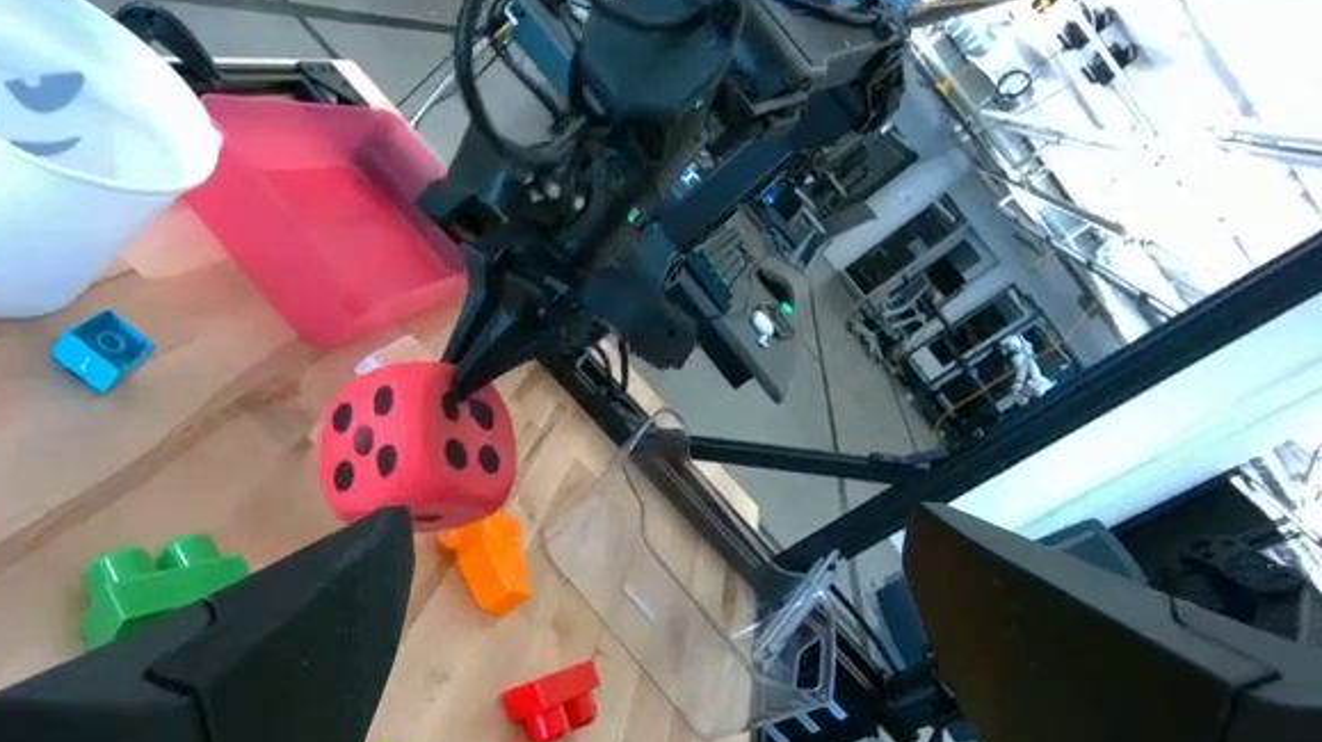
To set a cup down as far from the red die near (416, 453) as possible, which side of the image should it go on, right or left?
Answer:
right
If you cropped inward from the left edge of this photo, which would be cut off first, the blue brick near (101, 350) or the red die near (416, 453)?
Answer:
the blue brick
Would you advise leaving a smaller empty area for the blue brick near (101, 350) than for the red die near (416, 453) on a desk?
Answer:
yes
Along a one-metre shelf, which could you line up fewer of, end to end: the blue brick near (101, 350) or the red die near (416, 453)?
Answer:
the red die
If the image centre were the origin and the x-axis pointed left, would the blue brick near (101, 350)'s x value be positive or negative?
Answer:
positive
